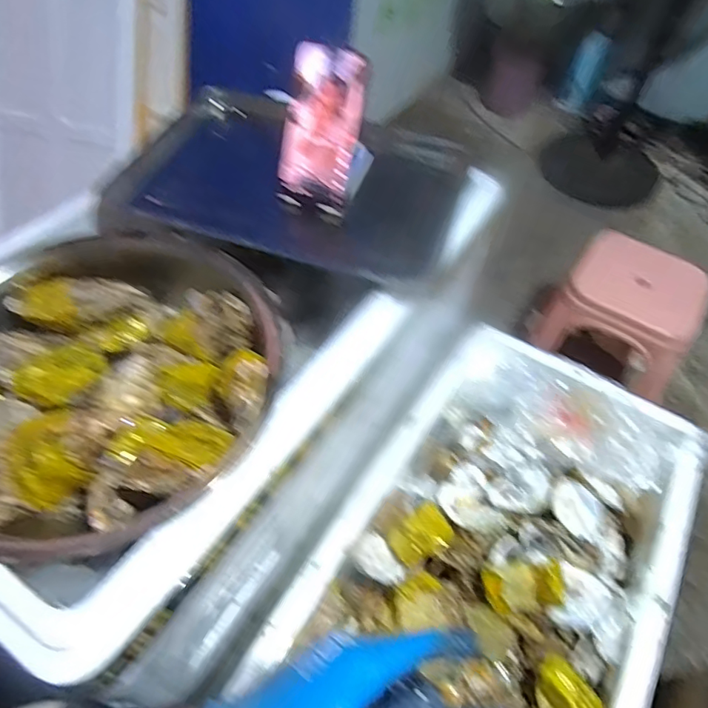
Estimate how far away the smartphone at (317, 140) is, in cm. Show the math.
Edges: (347, 48), (322, 213)
Physical size parallel to the image plane ≈ 18.7 cm
Apparent size = √((347 - 322)² + (213 - 48)²) = 167 px
Focal length ≈ 530 px
Distance = focal length × physical size / apparent size = 530 × 18.7 / 167 = 59.3 cm
